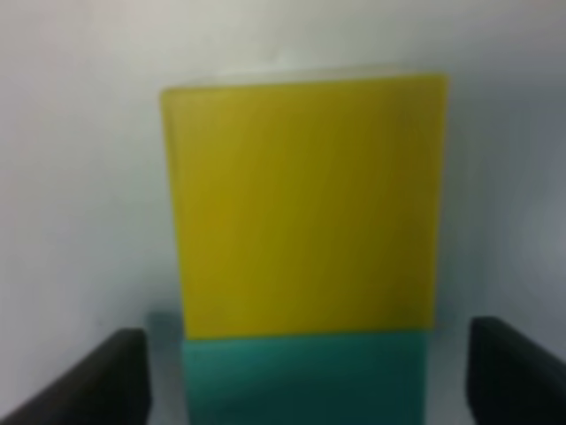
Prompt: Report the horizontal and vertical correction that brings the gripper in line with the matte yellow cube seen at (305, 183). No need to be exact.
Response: right: 0 millimetres; up: 46 millimetres

